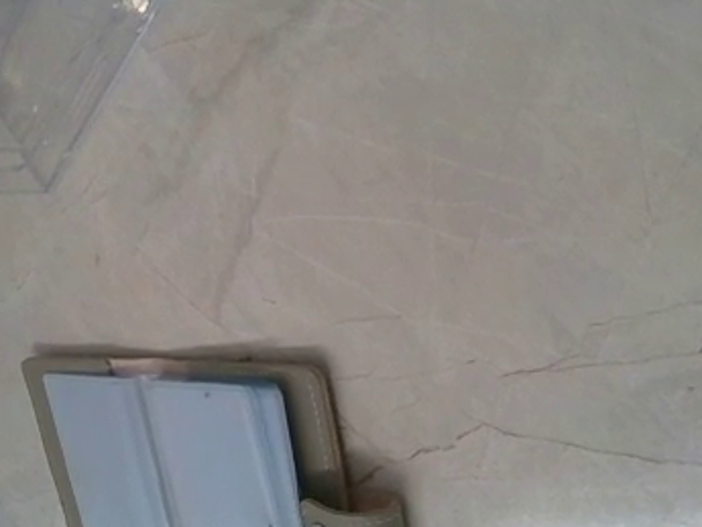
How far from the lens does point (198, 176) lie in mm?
251

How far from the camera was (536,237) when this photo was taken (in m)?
0.191

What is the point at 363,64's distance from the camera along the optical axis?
208 millimetres

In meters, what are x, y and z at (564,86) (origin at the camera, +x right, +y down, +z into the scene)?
(0.047, -0.039, 0.180)

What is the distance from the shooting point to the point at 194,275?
263 mm

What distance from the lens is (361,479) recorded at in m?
0.241

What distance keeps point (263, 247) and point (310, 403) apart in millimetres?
49

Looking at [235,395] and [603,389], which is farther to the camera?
[235,395]

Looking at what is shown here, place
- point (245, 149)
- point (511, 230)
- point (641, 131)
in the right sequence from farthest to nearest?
1. point (245, 149)
2. point (511, 230)
3. point (641, 131)

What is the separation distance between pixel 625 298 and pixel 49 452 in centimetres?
25.0

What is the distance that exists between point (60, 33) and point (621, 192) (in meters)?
0.195

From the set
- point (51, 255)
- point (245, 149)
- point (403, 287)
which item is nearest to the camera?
point (403, 287)

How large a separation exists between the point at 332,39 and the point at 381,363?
89 mm

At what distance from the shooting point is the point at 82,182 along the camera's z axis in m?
0.286

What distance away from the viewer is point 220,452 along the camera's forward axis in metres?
0.254

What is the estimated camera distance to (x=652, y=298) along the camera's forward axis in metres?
0.179

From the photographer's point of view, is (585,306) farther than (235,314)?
No

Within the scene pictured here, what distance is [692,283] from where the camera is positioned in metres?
0.173

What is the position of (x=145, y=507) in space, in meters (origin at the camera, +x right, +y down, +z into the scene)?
(-0.077, 0.092, 0.292)

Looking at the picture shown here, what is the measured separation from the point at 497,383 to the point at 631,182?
6.2 cm

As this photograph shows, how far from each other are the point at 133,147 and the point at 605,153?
0.156m

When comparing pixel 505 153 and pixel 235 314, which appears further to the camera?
pixel 235 314

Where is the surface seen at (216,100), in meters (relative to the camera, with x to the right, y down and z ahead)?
(-0.040, -0.048, 0.239)
